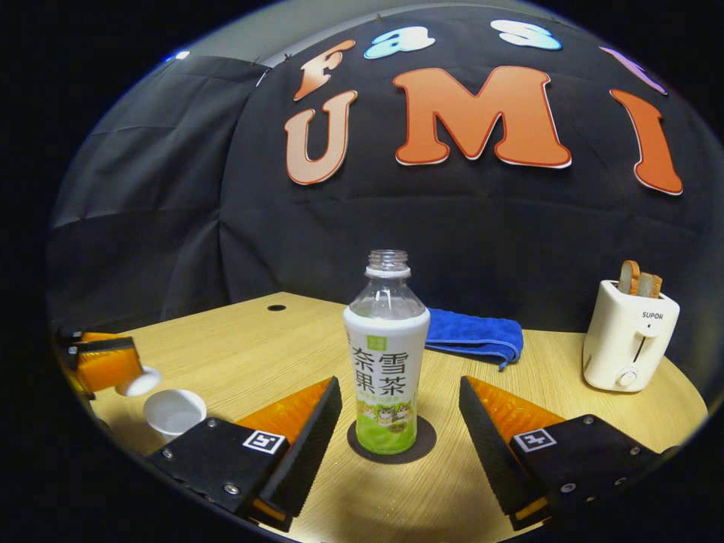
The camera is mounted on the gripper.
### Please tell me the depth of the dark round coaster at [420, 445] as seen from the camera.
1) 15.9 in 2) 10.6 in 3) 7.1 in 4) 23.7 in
3

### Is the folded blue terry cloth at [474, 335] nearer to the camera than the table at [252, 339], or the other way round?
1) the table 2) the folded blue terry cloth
2

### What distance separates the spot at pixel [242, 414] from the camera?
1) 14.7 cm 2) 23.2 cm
2

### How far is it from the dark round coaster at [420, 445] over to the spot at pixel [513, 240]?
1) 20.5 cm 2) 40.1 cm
2

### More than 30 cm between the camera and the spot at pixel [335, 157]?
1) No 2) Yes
2

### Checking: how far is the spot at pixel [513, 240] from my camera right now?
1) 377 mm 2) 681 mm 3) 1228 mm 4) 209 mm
1

